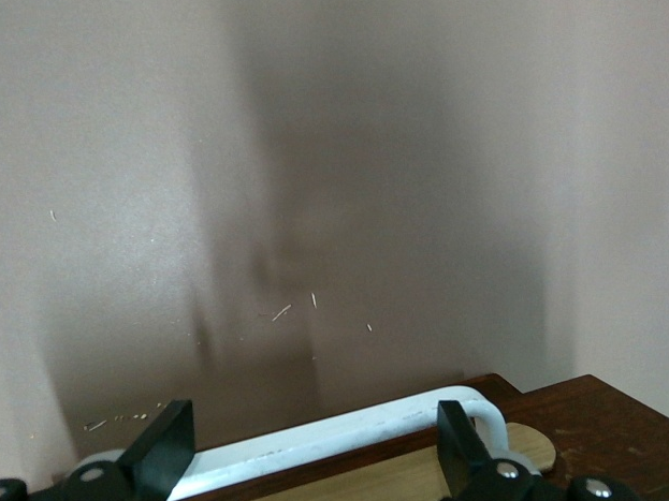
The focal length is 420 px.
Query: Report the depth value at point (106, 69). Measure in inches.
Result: 9.5 inches
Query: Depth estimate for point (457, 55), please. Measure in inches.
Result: 11.2 inches
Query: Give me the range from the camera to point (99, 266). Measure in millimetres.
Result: 260 millimetres
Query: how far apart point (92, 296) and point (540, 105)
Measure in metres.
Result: 0.336 metres
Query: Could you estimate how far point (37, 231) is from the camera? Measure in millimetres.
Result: 250 millimetres
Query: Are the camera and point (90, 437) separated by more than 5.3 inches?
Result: yep
